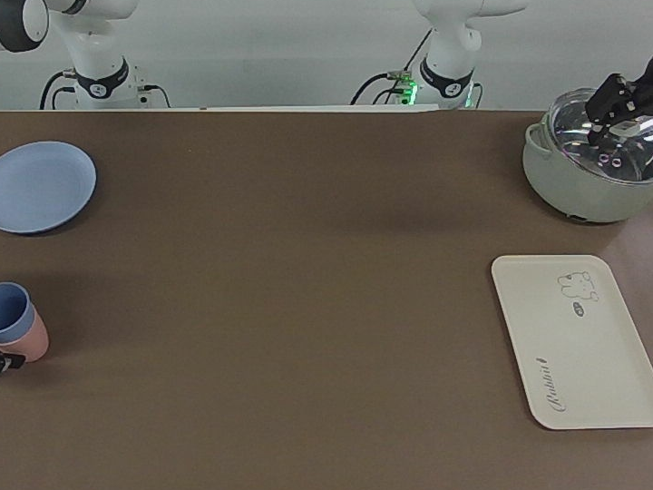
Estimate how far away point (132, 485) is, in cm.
80.2
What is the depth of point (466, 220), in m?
1.076
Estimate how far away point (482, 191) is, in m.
1.124
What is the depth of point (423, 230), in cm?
107.2
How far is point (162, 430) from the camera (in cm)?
84.5
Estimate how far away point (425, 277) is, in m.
1.011
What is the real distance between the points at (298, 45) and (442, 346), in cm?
123.1
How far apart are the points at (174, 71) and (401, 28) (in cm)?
77.7
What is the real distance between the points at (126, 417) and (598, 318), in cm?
80.4
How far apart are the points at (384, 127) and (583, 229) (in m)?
0.445
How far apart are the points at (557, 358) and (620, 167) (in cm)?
36.2
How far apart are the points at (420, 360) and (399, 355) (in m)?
0.035
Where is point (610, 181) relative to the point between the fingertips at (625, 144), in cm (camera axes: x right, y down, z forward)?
12.4, 3.2, 24.0
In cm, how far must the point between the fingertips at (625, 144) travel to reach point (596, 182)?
27.3
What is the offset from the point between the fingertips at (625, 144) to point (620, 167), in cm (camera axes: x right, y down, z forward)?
15.0, 0.7, 25.4
